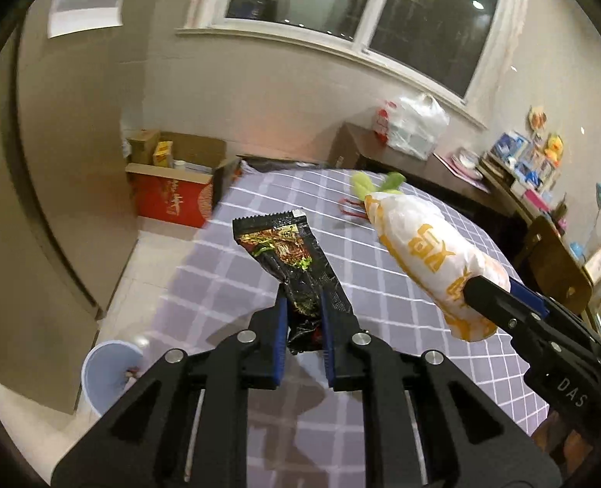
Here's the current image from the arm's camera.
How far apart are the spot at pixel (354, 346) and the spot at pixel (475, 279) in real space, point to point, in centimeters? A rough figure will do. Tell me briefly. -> The distance from the spot at pixel (354, 346) to the spot at pixel (475, 279) is 9cm.
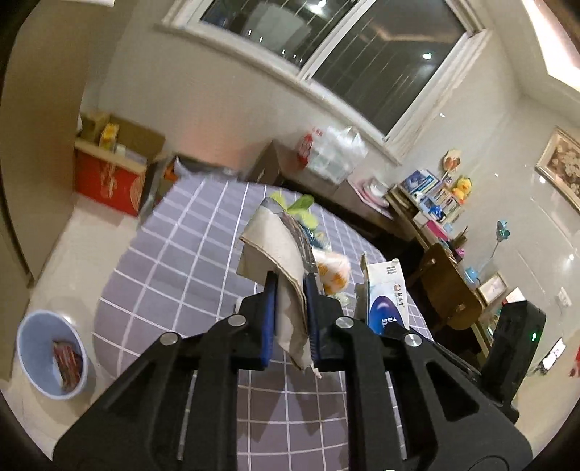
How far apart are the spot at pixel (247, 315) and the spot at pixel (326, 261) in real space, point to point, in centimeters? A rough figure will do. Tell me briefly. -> The distance from the spot at pixel (247, 315) to the spot at pixel (326, 261) is 22cm.
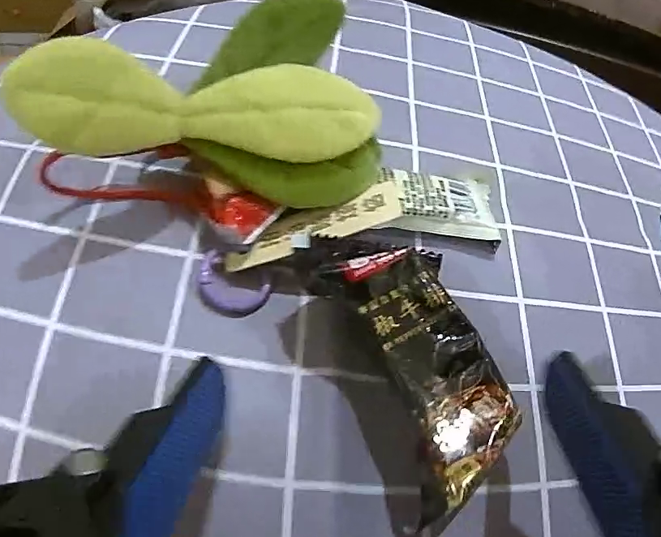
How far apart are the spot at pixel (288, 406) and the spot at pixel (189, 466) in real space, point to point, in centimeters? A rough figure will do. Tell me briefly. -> The distance from the spot at pixel (288, 406) to the spot at pixel (189, 466) is 4cm.
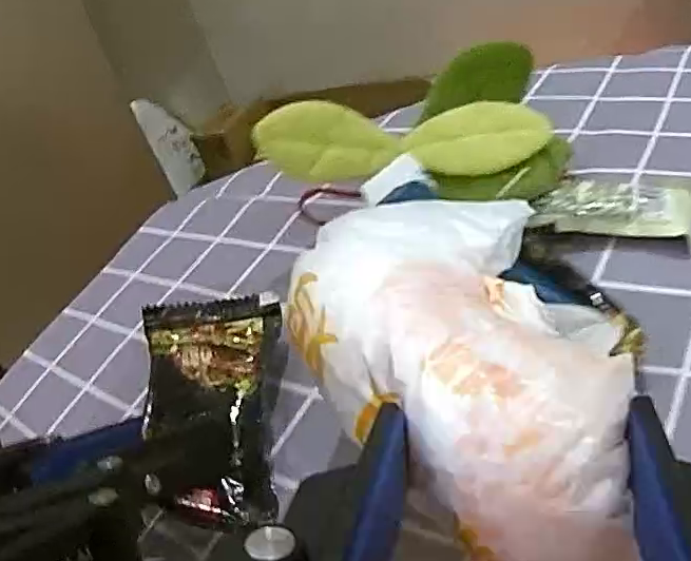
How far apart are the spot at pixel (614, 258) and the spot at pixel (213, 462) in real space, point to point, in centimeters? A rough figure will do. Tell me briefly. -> The distance from the spot at pixel (614, 258) to the spot at pixel (213, 462) is 15cm.
